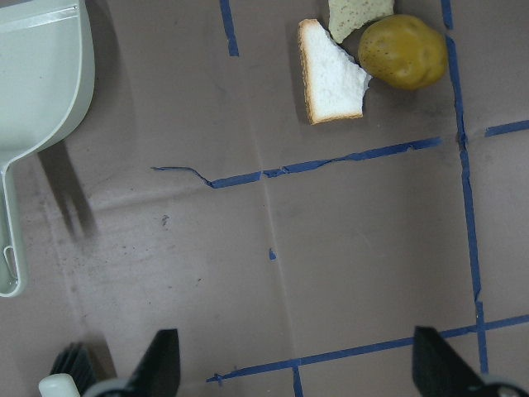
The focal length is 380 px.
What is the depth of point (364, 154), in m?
0.442
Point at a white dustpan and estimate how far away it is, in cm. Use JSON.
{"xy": [46, 50], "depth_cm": 41.8}
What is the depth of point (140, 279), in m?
0.462
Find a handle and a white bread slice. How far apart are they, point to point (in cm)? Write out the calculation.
Handle: pixel (13, 266), depth ~ 37.9 cm
White bread slice: pixel (335, 82), depth ~ 41.5 cm
Difference across the image ~ 37.7 cm
Depth difference = 41.5 - 37.9 = 3.6 cm
Straight-line distance = sqrt(difference across the image**2 + depth difference**2) = sqrt(37.7**2 + 3.6**2) = 37.9 cm
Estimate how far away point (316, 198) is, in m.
0.449
